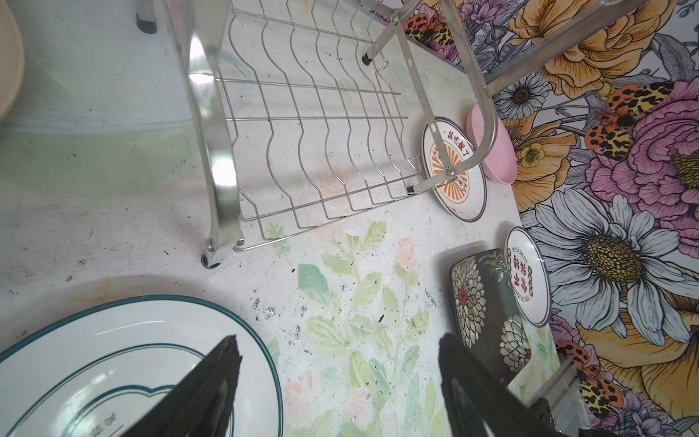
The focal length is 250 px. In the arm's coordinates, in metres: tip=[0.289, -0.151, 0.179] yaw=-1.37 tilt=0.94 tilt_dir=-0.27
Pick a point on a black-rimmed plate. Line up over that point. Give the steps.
Black-rimmed plate: pixel (113, 370)
Going straight down, the gripper lands at: (247, 326)
Error right in the picture ~ -0.085 m
Error up in the picture ~ -0.026 m
Picture right, in the arm's axes = (cos(yaw), sin(yaw)) = (cos(-1.37), sin(-1.37)) = (0.199, -0.980)
Picture up, in the arm's axes = (-sin(yaw), cos(yaw)) = (0.980, 0.199)
Move = error right * picture right + error up * picture up = -0.085 * (0.199, -0.980) + (-0.026) * (0.980, 0.199) = (-0.042, 0.078) m
New position = tip + move = (0.289, -0.151) + (-0.042, 0.078) = (0.247, -0.073) m
Distance to move = sqrt((-0.042)**2 + 0.078**2) = 0.089 m
Already lined up (within 0.02 m)? 0.089 >= 0.02, so no
